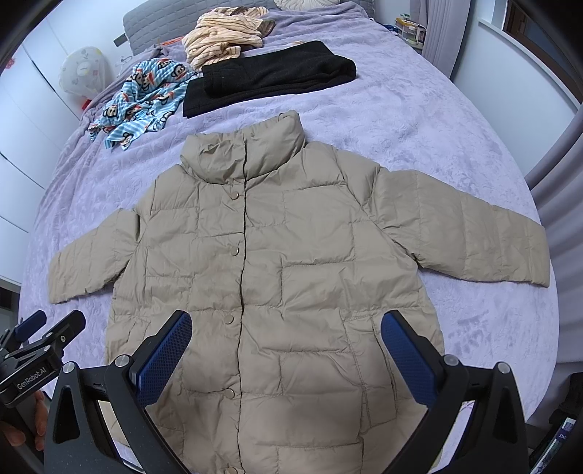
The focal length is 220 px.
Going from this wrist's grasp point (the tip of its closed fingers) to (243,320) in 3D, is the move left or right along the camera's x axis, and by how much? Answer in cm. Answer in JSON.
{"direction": "left", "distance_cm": 5.8}

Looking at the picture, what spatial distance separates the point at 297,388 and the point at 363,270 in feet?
0.557

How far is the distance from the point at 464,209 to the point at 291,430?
1.398ft

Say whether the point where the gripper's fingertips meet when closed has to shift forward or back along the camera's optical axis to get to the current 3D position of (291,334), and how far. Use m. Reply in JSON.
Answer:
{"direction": "forward", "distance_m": 0.132}

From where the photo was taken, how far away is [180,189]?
0.371 m

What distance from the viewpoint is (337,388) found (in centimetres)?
22.0

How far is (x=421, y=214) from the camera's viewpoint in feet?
0.947

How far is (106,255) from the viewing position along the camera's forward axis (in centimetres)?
35.1

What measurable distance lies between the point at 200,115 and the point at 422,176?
51.8 cm

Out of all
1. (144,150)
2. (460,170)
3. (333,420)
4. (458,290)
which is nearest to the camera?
(333,420)

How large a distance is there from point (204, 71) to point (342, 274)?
62.6cm

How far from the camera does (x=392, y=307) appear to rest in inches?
10.25

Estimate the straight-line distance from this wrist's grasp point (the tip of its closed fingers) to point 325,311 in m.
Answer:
0.160

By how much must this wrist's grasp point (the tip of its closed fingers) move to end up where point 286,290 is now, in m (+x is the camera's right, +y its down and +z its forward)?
(-0.001, 0.020, 0.163)

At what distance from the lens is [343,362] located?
0.773ft

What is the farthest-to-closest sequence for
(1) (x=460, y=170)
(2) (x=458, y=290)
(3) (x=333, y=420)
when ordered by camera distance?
1. (1) (x=460, y=170)
2. (2) (x=458, y=290)
3. (3) (x=333, y=420)

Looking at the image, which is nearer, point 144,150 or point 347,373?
point 347,373

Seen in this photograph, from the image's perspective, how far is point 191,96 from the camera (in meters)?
0.492

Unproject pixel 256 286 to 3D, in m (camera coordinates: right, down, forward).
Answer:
(-0.040, 0.053, 0.301)

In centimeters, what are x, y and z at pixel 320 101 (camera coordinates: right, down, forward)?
(8.1, -34.5, 44.4)

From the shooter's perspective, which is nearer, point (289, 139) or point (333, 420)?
point (333, 420)

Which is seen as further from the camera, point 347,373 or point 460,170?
point 460,170

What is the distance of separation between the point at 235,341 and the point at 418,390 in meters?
0.245

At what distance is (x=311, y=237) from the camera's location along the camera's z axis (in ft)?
1.028

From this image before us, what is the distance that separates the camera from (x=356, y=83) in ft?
1.512

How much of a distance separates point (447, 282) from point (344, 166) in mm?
248

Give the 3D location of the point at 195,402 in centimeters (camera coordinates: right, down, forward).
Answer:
(-12.6, 21.5, 23.8)
